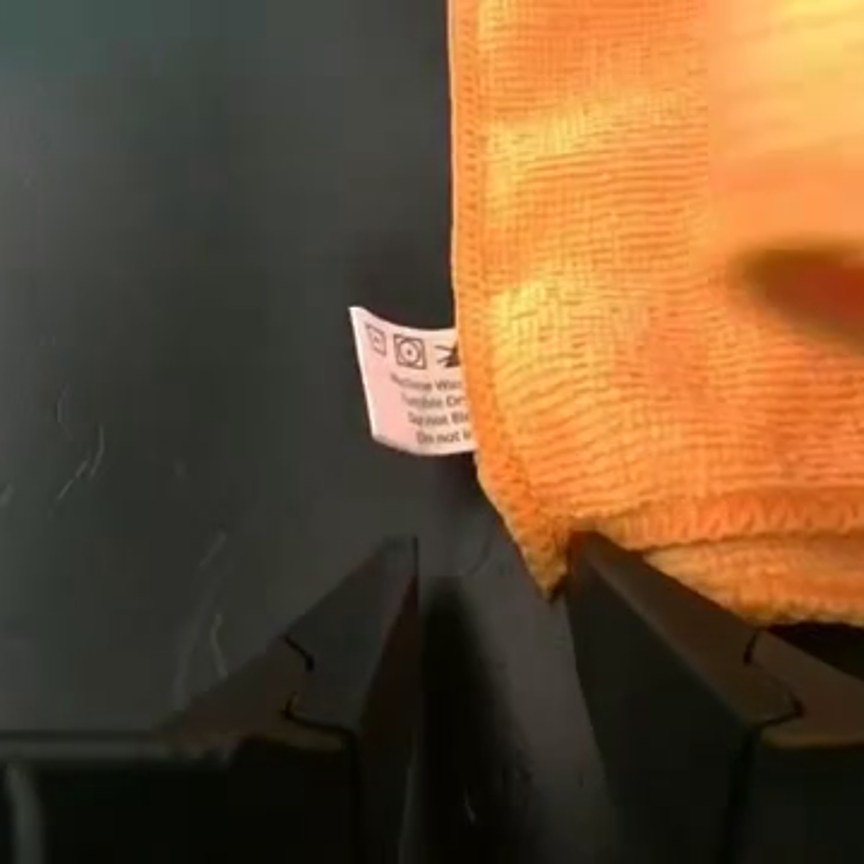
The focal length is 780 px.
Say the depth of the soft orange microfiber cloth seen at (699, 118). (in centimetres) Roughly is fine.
Close to 13cm.

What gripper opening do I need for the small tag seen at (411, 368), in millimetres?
16mm wide.

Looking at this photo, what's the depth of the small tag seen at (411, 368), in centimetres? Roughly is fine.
Somewhere near 12cm.

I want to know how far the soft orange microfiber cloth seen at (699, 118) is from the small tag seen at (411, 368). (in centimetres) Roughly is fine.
Straight line: 7cm.

